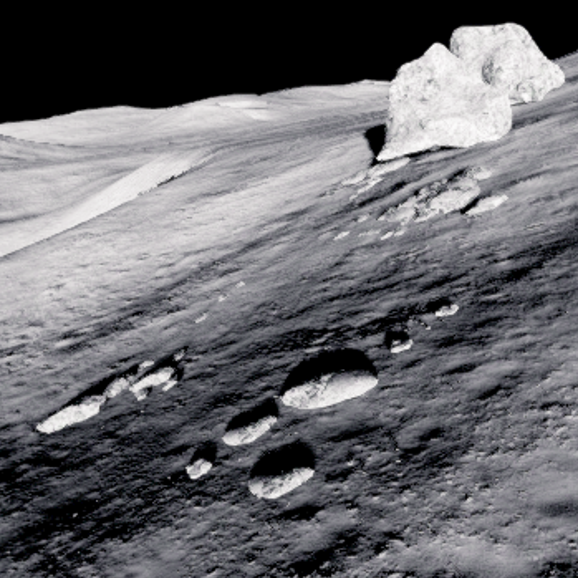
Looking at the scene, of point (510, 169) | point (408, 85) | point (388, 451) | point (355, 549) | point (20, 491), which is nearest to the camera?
point (355, 549)

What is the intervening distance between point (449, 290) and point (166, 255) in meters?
24.4

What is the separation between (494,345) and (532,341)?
68cm

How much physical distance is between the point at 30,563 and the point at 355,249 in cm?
1508

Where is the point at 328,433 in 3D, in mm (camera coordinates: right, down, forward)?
(682, 2579, 9824)

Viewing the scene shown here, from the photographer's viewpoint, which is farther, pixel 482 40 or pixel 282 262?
pixel 482 40

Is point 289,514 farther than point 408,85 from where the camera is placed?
No

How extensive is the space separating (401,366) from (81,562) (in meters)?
6.86

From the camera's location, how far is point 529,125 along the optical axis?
29.6 metres

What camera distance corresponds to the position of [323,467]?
8.87m

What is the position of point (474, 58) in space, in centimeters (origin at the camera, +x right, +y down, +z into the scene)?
(1367, -1721, 3960)

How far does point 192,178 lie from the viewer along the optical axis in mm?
54692

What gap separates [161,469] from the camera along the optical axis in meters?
10.8

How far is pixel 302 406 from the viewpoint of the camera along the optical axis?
1096 centimetres

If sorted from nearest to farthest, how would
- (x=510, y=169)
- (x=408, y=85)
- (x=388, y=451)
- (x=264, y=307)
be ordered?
(x=388, y=451), (x=264, y=307), (x=510, y=169), (x=408, y=85)

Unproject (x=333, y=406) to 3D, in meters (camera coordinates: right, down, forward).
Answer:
(0.84, 2.29, 10.67)

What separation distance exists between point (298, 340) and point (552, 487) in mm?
8467

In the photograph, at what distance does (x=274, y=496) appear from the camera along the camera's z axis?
8.47m

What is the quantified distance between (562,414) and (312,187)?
1153 inches

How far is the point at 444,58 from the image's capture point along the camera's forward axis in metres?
31.6

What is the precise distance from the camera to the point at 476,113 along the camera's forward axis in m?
29.3

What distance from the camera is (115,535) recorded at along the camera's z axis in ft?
30.1

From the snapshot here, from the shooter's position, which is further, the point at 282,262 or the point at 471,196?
the point at 282,262
